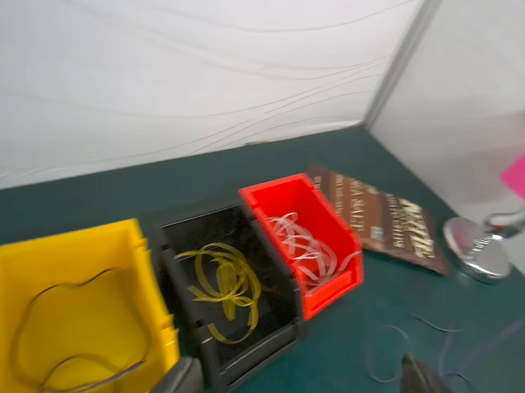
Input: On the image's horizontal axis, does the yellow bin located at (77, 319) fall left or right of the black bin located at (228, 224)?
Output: left
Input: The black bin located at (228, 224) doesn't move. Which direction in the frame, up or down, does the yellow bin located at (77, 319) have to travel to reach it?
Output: up
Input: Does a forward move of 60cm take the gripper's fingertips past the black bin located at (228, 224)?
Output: yes
